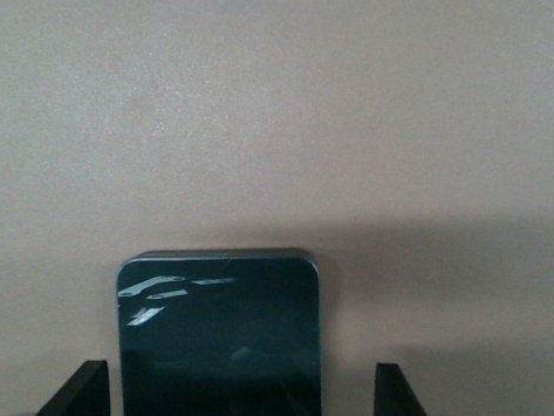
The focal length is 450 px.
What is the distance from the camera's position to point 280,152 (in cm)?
17.0

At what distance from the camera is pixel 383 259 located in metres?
0.172

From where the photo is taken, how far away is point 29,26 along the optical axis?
0.556 ft

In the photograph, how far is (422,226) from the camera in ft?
0.560

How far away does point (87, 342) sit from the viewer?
0.177 meters

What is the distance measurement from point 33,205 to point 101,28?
2.84 inches

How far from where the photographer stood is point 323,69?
0.168 meters

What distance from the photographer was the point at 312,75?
6.63 inches

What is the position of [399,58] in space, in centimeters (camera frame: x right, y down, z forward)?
(4.5, -5.5, 16.7)

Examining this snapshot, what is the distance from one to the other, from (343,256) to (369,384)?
0.169 ft

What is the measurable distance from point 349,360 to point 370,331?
14 millimetres

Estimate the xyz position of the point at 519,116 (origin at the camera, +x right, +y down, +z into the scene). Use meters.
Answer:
(0.090, -0.034, 0.167)

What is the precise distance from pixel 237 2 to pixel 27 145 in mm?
96

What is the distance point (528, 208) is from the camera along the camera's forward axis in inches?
6.66

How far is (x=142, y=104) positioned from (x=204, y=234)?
5.4 centimetres

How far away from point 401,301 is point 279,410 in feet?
0.198

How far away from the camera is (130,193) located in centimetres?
17.3

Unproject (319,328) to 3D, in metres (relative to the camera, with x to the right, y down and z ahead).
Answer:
(0.015, 0.042, 0.158)
